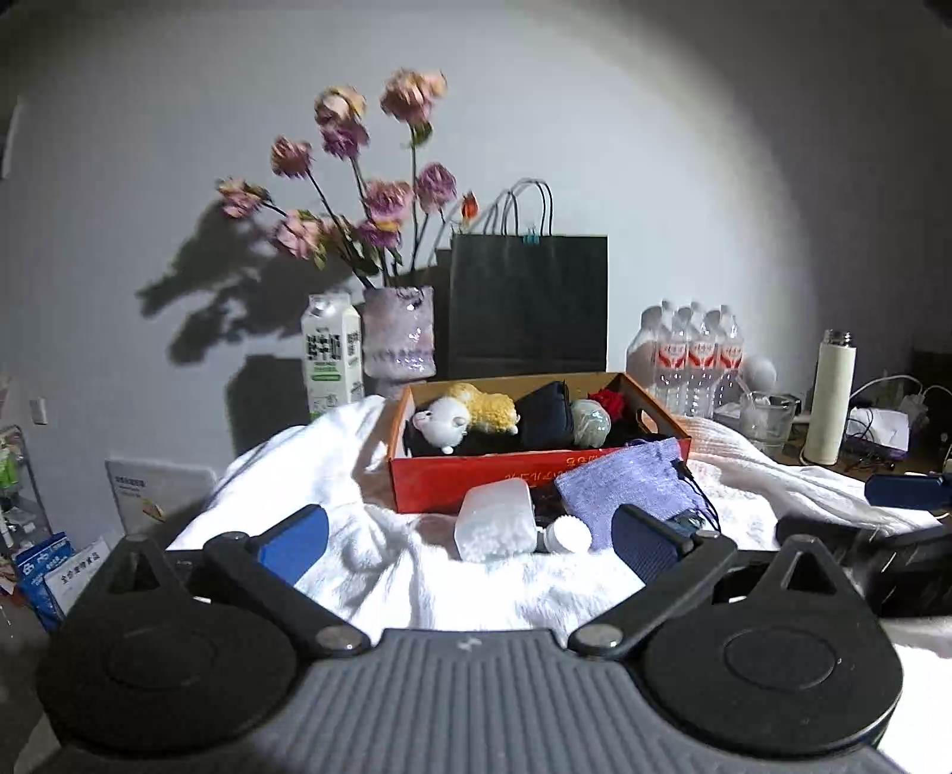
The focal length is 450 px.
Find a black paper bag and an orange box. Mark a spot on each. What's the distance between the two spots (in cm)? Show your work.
Black paper bag: pixel (527, 299), depth ≈ 69.6 cm
Orange box: pixel (428, 484), depth ≈ 44.8 cm
Difference in the image plane ≈ 27.9 cm
Depth difference = 69.6 - 44.8 = 24.8 cm
Total distance = √(difference in the image plane² + depth difference²) = √(27.9² + 24.8²) = 37.3 cm
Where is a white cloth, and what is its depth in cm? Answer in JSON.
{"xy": [388, 568], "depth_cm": 31.7}
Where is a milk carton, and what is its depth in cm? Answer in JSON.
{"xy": [328, 323], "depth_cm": 65.0}
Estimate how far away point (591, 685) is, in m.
0.05
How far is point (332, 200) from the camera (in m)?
0.76
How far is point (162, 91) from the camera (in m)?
0.70
